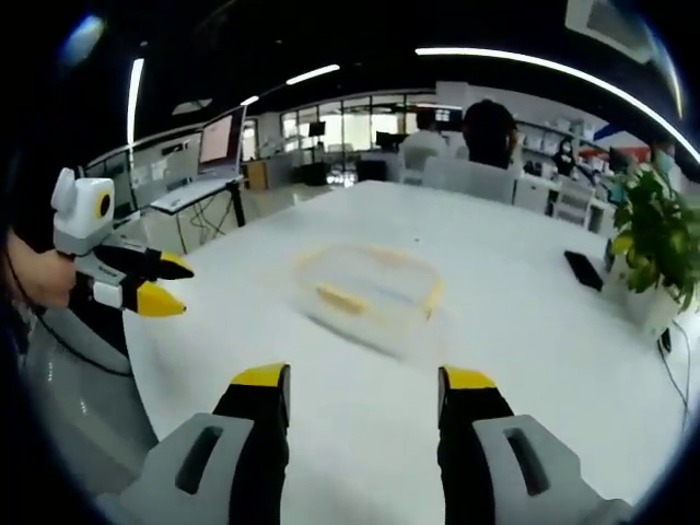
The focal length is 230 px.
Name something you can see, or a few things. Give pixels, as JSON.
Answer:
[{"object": "dark phone", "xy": [584, 270]}]

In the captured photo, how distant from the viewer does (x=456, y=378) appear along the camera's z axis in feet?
0.284

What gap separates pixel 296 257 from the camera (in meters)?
0.462

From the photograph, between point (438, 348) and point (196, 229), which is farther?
point (196, 229)

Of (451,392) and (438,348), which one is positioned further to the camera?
(438,348)

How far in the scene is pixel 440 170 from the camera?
1.009m

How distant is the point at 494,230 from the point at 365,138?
5.430m

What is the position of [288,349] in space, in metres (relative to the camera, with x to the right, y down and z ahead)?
(-0.087, 0.101, 0.261)

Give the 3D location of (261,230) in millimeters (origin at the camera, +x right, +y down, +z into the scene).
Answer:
(-277, -103, 611)

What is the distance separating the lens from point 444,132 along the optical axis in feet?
9.115

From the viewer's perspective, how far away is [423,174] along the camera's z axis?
1.059m

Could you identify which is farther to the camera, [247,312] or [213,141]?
[213,141]

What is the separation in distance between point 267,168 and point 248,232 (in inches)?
176.96

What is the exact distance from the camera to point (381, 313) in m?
0.315

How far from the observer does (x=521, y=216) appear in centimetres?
71.8

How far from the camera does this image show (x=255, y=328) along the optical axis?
290 millimetres

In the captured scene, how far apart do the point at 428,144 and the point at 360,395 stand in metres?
2.465

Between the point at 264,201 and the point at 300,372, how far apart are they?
413.3cm
